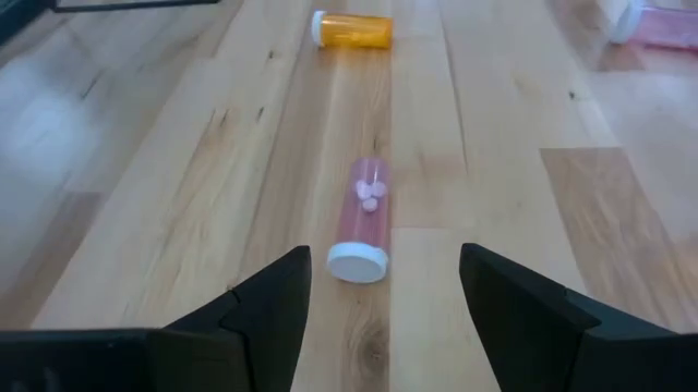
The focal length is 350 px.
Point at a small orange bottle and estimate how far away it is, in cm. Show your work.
Position in the image: (351, 29)
Edges: (312, 29), (392, 30)
Size in pixels = √((392 - 312)² + (30 - 29)²) = 80 px
Real size ≈ 6.5 cm
Depth = focal length · real size / size in pixels = 350 · 6.5 / 80 = 28.4 cm
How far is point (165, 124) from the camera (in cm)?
25.7
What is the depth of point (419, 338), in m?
0.15
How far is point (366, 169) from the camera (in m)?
0.20
